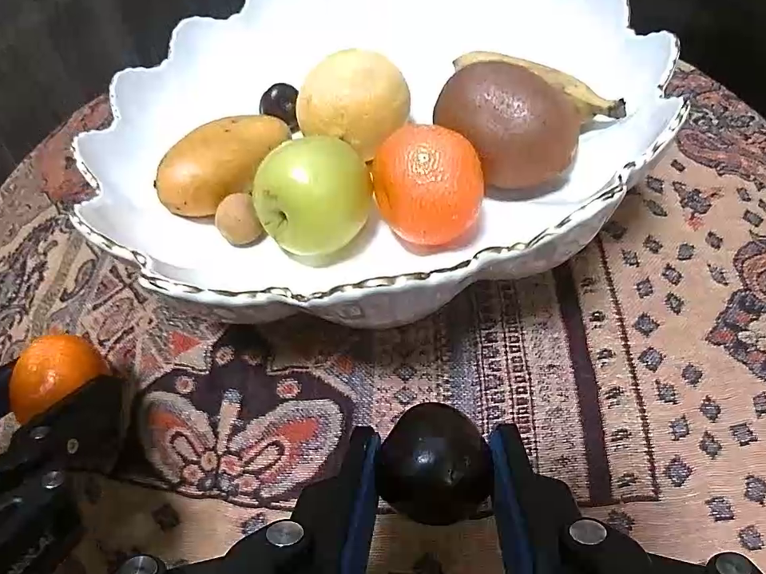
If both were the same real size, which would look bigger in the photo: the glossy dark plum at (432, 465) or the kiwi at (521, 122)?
The glossy dark plum.
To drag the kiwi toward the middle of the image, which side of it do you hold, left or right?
Left.
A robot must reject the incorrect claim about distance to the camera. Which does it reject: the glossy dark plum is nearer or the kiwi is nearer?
The kiwi is nearer.
